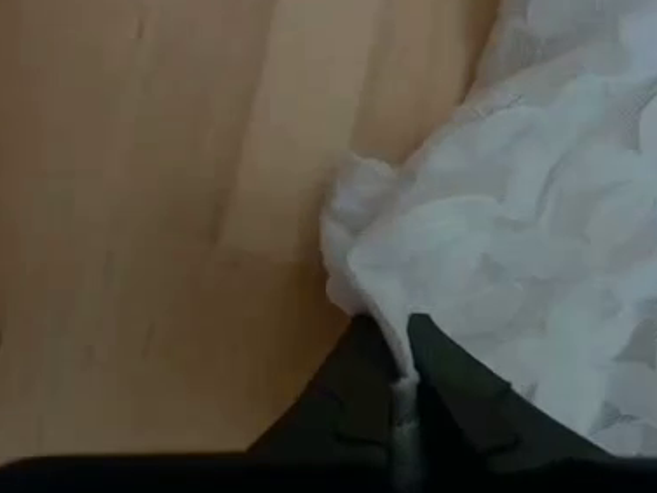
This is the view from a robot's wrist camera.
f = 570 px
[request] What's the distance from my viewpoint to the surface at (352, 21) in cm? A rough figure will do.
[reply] approx. 12 cm
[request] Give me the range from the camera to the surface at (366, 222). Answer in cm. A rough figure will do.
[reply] approx. 12 cm
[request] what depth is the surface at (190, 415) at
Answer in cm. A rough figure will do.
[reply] approx. 12 cm
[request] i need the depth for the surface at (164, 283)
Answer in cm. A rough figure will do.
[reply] approx. 12 cm
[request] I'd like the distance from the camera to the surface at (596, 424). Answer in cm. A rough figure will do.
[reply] approx. 12 cm
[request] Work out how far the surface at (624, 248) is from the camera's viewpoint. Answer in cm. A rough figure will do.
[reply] approx. 12 cm
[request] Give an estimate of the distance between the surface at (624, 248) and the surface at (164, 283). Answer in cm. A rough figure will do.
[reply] approx. 10 cm
